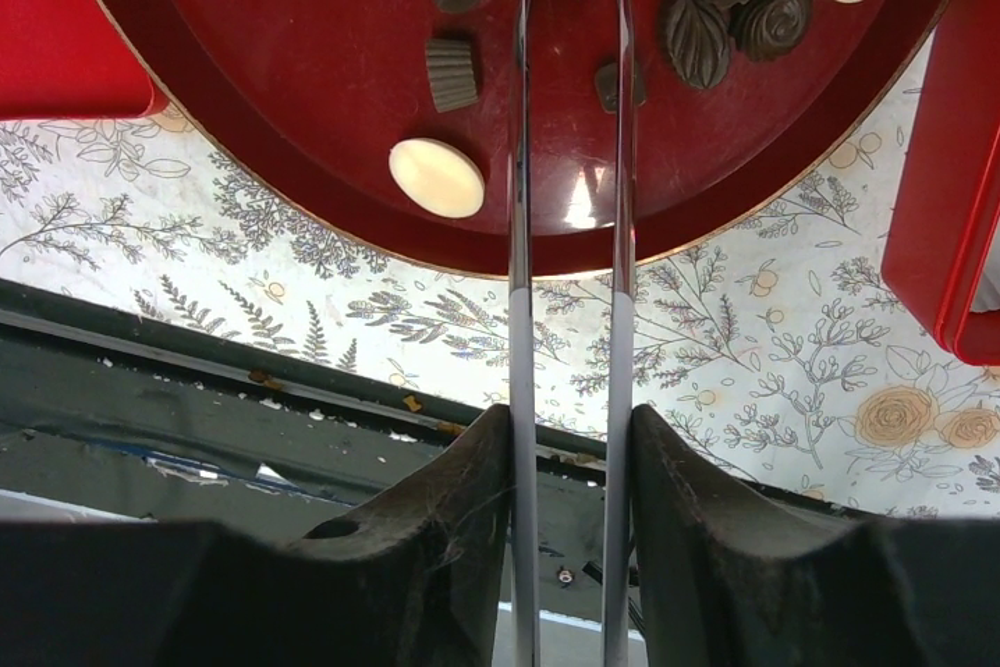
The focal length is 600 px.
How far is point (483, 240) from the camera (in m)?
0.263
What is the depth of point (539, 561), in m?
0.374
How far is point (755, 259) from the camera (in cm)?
26.9
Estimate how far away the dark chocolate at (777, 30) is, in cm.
20.3
